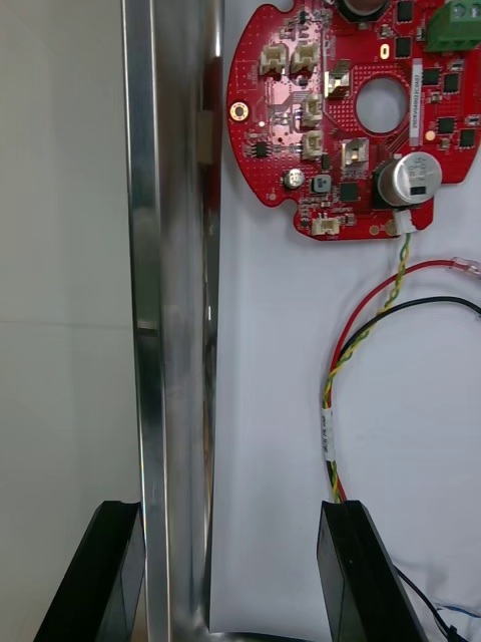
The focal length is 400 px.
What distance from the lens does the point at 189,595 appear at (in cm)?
17.9

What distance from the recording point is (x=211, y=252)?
0.532ft

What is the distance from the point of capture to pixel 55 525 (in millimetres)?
207

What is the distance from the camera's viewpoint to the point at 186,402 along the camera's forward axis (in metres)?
0.162

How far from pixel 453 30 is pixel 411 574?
216 mm

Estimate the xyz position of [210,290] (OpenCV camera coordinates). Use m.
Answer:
(-0.009, -0.013, 0.165)

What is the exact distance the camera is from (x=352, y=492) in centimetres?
17.5

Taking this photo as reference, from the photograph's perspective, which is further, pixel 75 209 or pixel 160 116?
pixel 75 209

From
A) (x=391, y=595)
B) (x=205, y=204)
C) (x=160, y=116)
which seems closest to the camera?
(x=391, y=595)

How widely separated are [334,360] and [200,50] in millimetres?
128

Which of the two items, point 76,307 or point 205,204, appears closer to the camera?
point 205,204

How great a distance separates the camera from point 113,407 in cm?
18.9

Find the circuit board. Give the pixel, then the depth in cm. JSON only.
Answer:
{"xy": [340, 130], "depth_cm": 14.0}

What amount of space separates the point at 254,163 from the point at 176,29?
0.050 m

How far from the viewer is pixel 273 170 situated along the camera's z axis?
143mm

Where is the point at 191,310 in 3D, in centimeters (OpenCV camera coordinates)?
(-1.6, -0.4, 15.7)

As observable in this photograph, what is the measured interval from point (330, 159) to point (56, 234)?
120 millimetres

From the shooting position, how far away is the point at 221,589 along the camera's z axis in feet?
0.633
